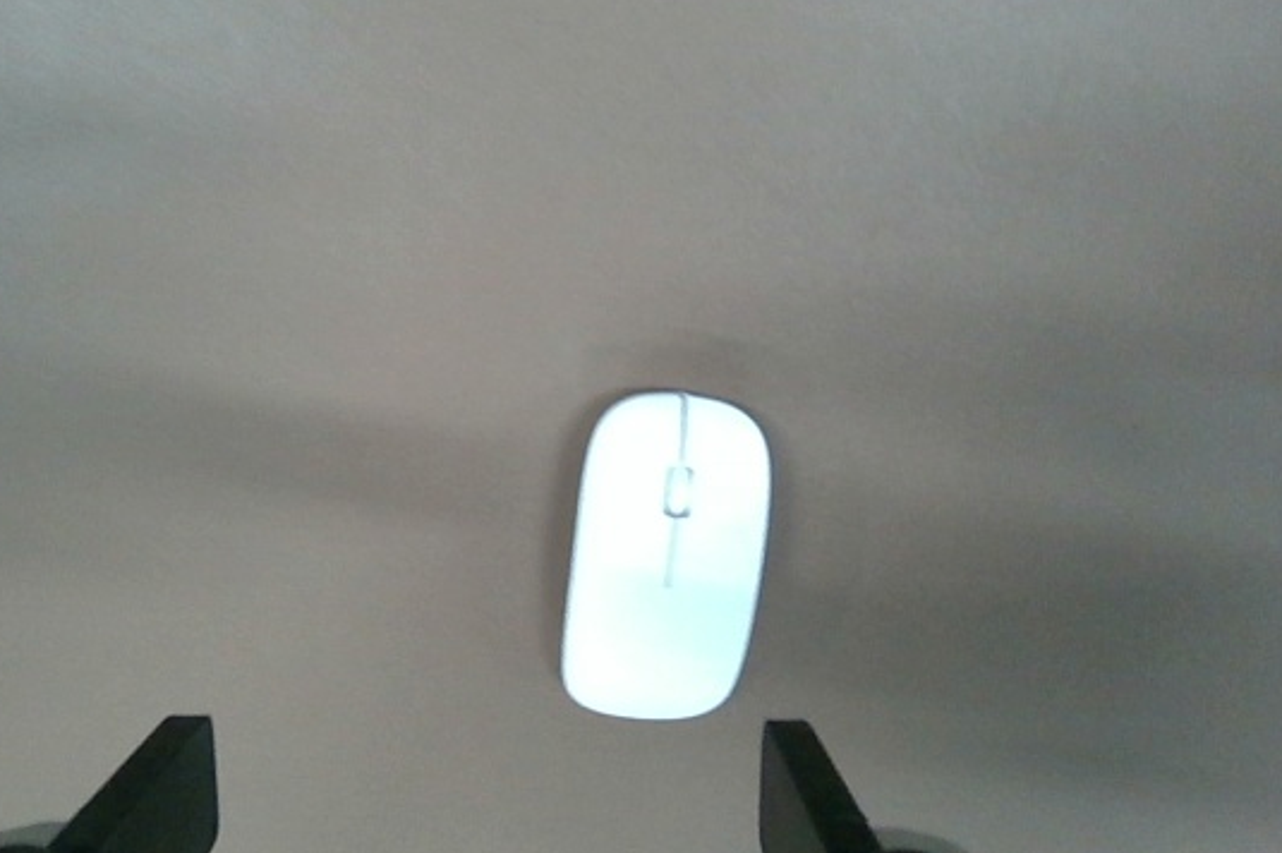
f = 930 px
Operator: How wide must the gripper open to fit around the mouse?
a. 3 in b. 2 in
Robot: b
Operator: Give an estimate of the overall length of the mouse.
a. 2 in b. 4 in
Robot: b
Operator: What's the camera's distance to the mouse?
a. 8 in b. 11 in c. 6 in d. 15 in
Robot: b
